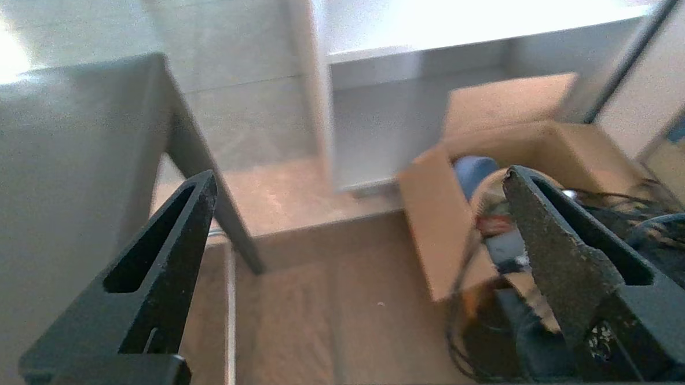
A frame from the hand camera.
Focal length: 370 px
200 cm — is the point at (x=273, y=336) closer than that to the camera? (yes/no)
yes
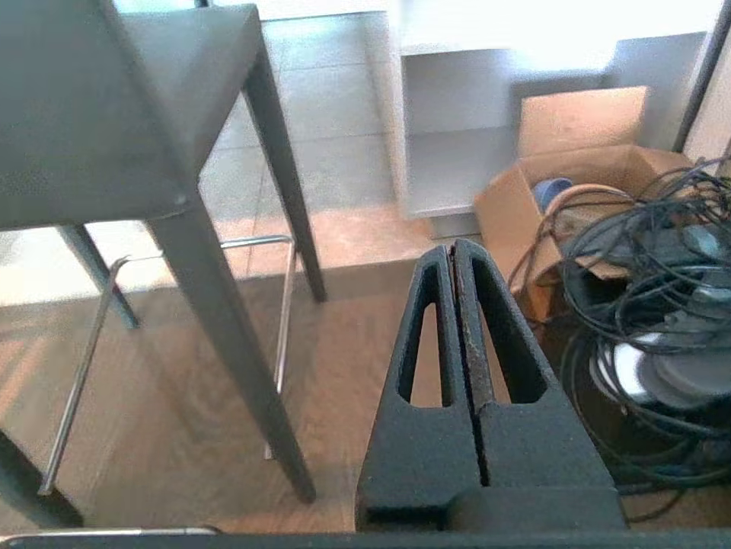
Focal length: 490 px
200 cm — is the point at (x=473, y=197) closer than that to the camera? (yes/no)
yes
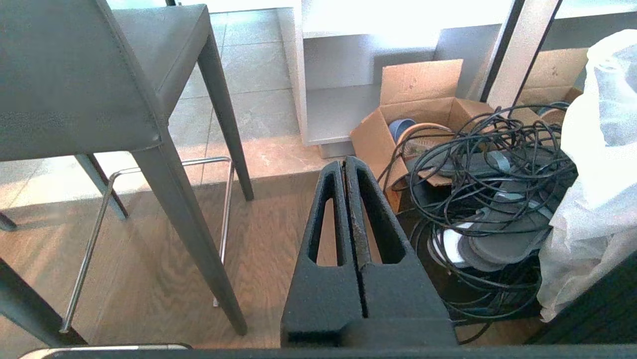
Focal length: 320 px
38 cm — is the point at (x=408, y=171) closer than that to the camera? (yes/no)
no
